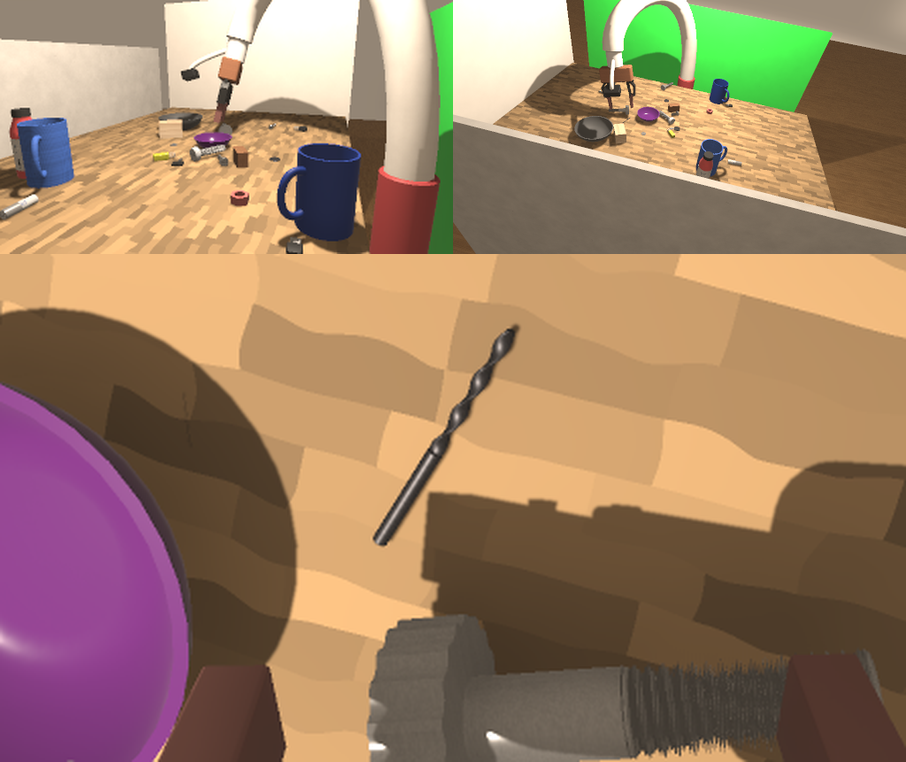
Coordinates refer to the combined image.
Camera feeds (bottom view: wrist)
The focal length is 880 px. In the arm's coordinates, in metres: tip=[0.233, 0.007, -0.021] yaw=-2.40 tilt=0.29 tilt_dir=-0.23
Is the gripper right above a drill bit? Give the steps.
Drill bit: pixel (441, 443)
Spot straight below the gripper: (564, 578)
Error right in the picture ≈ -0.023 m
Error up in the picture ≈ 0.028 m
Picture right, in the arm's axes = (cos(yaw), sin(yaw)) = (cos(-2.40), sin(-2.40)) = (-0.737, -0.675)
Picture up, in the arm's axes = (-sin(yaw), cos(yaw)) = (0.675, -0.737)
Move = error right × picture right + error up × picture up = -0.023 × (-0.737, -0.675) + 0.028 × (0.675, -0.737) = (0.036, -0.005) m
Target = tip + move = (0.233, 0.007) + (0.036, -0.005) = (0.269, 0.002) m
Distance to move = √(0.036² + (-0.005)²) = 0.036 m
Lined up (within 0.02 m)? 0.036 ≥ 0.02, so no
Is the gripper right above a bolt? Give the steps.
Bolt: pixel (534, 720)
Spot straight below the gripper: (564, 578)
Error right in the picture ≈ -0.002 m
Error up in the picture ≈ -0.014 m
Picture right, in the arm's axes = (cos(yaw), sin(yaw)) = (cos(-2.40), sin(-2.40)) = (-0.737, -0.675)
Picture up, in the arm's axes = (-sin(yaw), cos(yaw)) = (0.675, -0.737)
Move = error right × picture right + error up × picture up = -0.002 × (-0.737, -0.675) + (-0.014) × (0.675, -0.737) = (-0.008, 0.012) m
Target = tip + move = (0.233, 0.007) + (-0.008, 0.012) = (0.225, 0.019) m
Distance to move = √((-0.008)² + 0.012²) = 0.014 m
Lined up (within 0.02 m)? 0.014 < 0.02, so yes
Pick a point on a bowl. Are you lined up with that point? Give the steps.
Bowl: pixel (17, 602)
Spot straight below the gripper: (564, 578)
Error right in the picture ≈ -0.118 m
Error up in the picture ≈ -0.011 m
Picture right, in the arm's axes = (cos(yaw), sin(yaw)) = (cos(-2.40), sin(-2.40)) = (-0.737, -0.675)
Picture up, in the arm's axes = (-sin(yaw), cos(yaw)) = (0.675, -0.737)
Move = error right × picture right + error up × picture up = -0.118 × (-0.737, -0.675) + (-0.011) × (0.675, -0.737) = (0.080, 0.088) m
Target = tip + move = (0.233, 0.007) + (0.080, 0.088) = (0.313, 0.095) m
Distance to move = √(0.080² + 0.088²) = 0.119 m
Lined up (within 0.02 m)? 0.119 ≥ 0.02, so no
